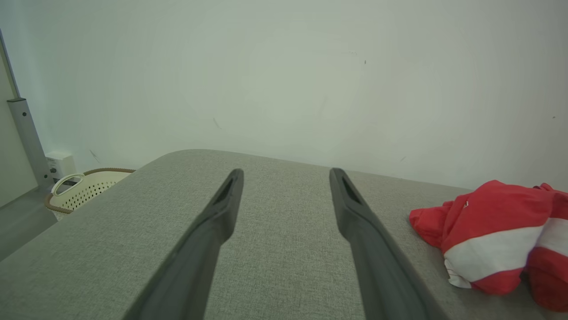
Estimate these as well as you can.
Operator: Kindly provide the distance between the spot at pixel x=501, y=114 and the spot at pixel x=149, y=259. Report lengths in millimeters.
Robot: 821 millimeters.
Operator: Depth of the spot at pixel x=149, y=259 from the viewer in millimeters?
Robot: 224 millimeters.
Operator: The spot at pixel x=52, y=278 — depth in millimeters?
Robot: 196 millimeters.
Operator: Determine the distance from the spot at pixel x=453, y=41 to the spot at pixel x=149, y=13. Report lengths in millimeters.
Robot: 781 millimeters.
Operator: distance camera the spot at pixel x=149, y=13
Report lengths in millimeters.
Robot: 566 millimeters.
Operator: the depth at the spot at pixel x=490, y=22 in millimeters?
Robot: 490 millimeters.
